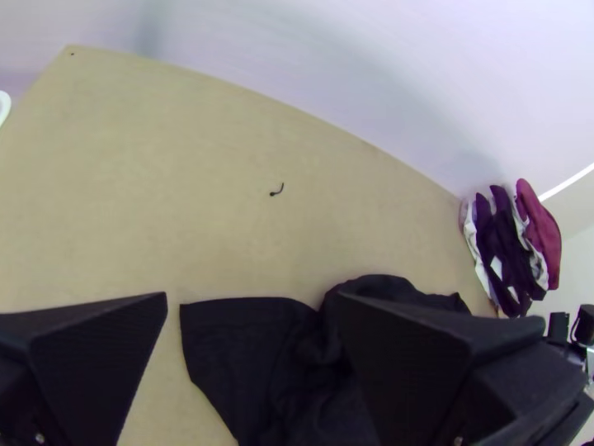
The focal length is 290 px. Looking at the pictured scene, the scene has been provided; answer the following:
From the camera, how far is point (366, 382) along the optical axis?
82 mm

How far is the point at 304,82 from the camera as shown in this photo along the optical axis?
0.519 m

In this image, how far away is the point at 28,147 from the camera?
21.7cm

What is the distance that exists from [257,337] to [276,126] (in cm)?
31.2

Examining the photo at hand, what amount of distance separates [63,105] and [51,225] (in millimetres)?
180

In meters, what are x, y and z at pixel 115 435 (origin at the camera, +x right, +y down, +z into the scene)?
(-0.050, 0.064, 0.053)

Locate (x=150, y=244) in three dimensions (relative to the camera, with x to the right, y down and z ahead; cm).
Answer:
(-15.0, 2.2, 26.6)

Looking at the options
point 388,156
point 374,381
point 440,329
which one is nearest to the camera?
point 440,329

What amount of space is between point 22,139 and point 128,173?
0.160 m

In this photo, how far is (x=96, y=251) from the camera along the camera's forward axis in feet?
0.759

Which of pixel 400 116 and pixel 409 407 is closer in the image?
pixel 409 407

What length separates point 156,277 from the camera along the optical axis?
256 millimetres

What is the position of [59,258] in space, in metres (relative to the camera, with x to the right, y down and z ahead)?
(-0.230, 0.034, 0.206)

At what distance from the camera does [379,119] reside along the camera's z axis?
1.982ft

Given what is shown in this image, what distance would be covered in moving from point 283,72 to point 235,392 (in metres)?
0.528

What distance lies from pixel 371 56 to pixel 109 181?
490mm

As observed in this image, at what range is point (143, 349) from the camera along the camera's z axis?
76 mm

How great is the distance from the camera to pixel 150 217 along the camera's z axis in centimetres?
27.6

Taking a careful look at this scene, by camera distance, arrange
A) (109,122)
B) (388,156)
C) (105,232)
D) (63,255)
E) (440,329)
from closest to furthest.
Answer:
1. (440,329)
2. (63,255)
3. (105,232)
4. (109,122)
5. (388,156)

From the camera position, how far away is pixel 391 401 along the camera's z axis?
69 mm

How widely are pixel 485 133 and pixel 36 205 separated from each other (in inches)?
35.98

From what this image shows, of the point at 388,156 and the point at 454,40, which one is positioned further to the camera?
the point at 388,156

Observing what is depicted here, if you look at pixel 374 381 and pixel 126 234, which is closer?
pixel 374 381
